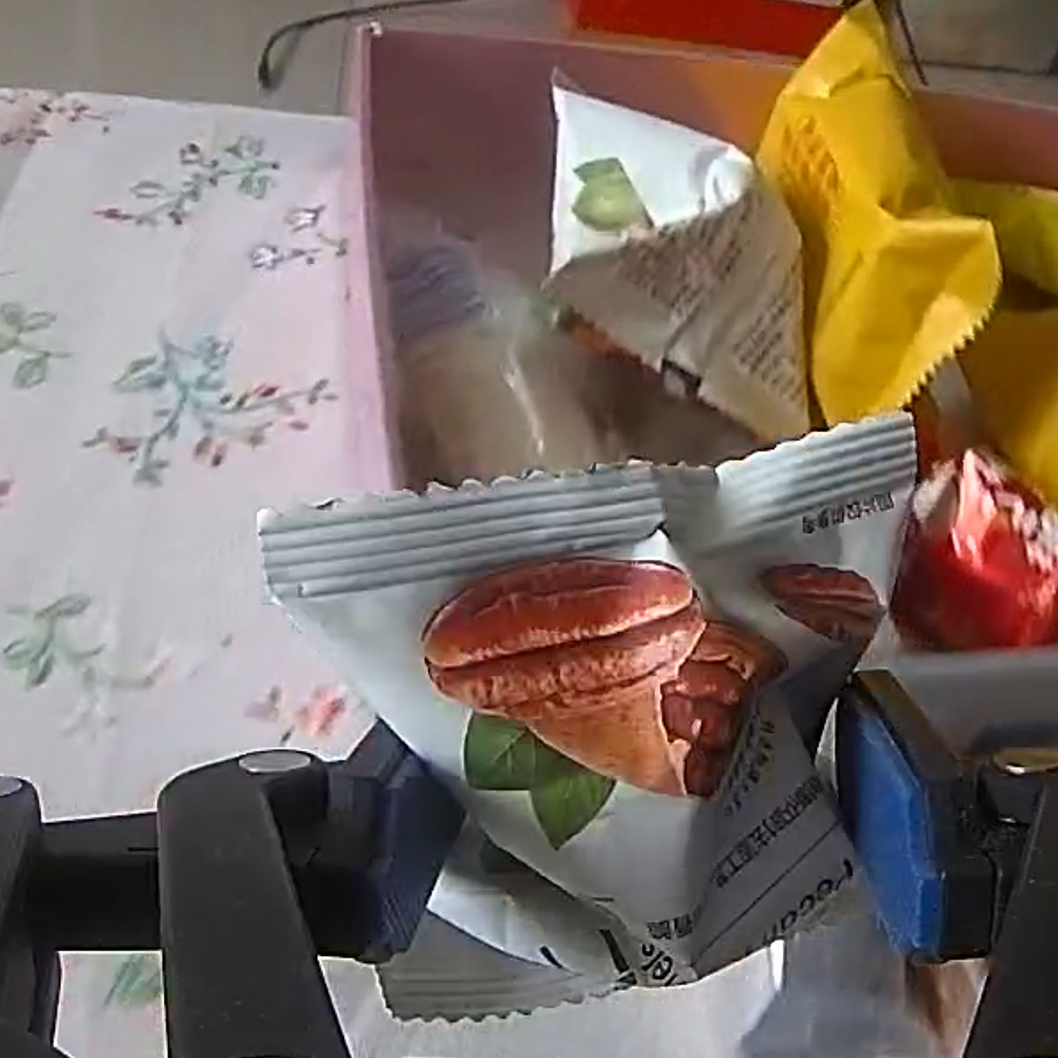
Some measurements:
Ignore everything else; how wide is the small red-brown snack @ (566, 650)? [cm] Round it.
2 centimetres
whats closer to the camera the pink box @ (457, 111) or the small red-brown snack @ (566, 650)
The small red-brown snack is closer to the camera.
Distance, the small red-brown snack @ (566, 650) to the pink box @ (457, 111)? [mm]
approx 246 millimetres
